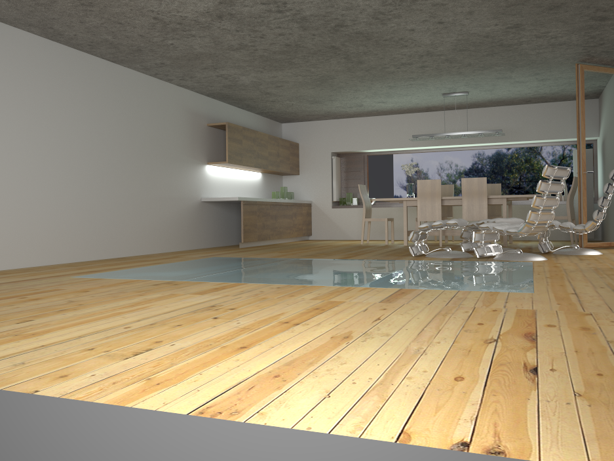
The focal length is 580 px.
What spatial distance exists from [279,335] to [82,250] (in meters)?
4.96

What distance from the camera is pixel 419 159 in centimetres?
1160

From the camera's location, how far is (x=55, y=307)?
10.6 feet

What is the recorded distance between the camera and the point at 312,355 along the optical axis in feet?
6.79

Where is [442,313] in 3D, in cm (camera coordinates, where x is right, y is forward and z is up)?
(67, 291, -41)

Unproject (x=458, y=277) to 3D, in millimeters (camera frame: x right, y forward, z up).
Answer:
(1169, 4528, -363)

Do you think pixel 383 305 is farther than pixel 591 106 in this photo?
No

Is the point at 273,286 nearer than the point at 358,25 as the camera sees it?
Yes

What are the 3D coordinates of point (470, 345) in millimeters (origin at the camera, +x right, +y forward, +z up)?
(612, 2211, -430)

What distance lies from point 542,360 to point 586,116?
21.7 ft

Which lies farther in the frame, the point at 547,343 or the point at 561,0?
the point at 561,0

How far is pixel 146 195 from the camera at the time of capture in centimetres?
783

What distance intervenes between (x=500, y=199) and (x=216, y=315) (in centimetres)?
670

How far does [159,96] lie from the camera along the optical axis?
8.10 m

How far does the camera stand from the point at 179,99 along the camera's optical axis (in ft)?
28.1

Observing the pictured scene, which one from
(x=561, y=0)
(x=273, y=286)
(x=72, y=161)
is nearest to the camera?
(x=273, y=286)

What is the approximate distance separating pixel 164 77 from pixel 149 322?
595cm

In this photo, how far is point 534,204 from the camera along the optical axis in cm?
588

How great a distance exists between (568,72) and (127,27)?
5.95 metres

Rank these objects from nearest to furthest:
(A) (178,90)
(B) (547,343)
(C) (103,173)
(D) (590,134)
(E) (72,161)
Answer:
(B) (547,343), (E) (72,161), (C) (103,173), (D) (590,134), (A) (178,90)

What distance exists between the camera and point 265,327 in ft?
8.53

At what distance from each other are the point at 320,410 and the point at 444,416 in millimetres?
307

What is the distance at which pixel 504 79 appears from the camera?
8.49m
